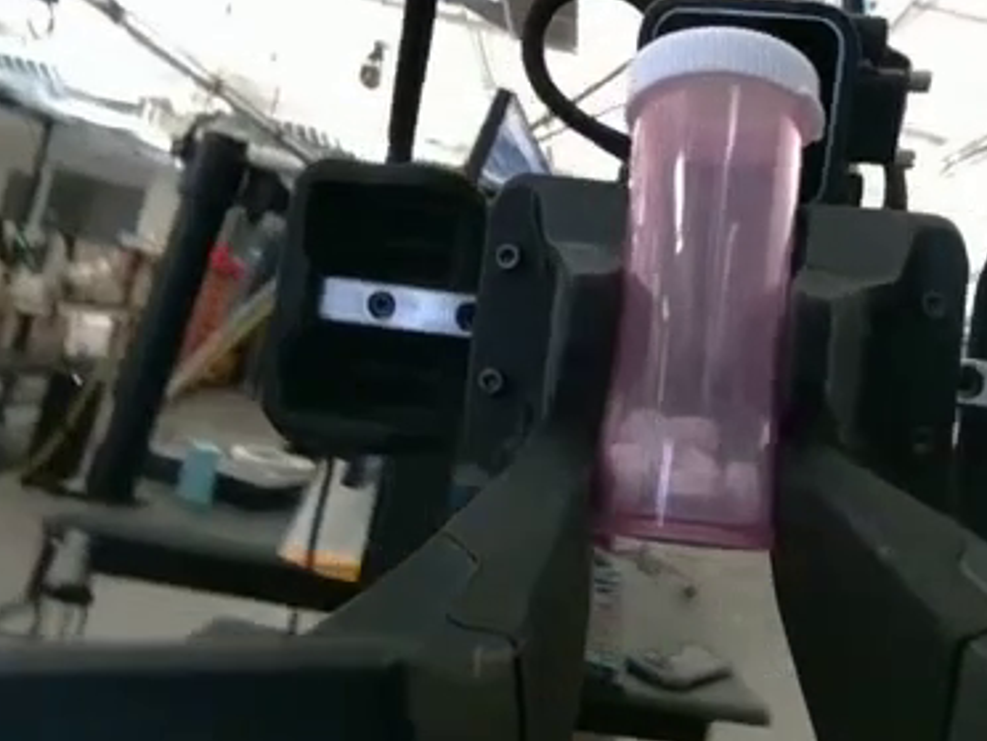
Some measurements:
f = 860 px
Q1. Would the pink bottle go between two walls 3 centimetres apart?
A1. Yes

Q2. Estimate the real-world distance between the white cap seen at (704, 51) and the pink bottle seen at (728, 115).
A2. About 0.8 centimetres

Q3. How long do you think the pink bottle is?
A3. About 6.0 centimetres

